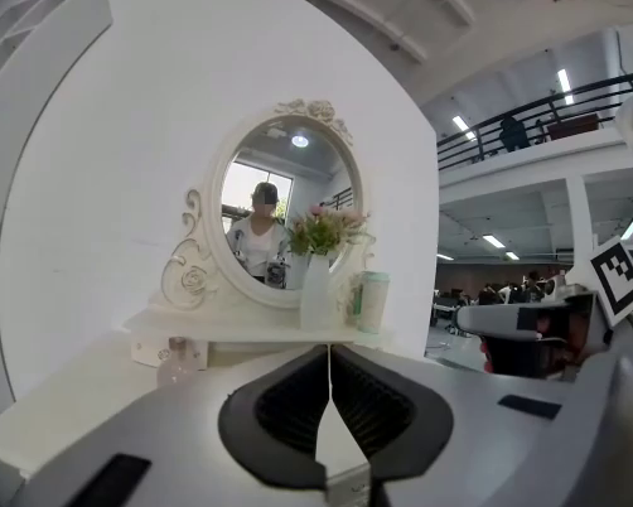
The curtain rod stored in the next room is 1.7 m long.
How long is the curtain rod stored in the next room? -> The curtain rod is 1.7 m long.
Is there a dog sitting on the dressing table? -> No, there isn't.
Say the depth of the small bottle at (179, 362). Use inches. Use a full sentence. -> By my estimate, the small bottle at (179, 362) is 12.7 inches from the camera.
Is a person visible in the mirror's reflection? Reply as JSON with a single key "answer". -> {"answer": "yes"}
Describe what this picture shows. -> A gripper with black jaws faces a white dressing table with an ornate oval mirror, a vase of flowers and a cup, with a large two-level indoor space to the right.
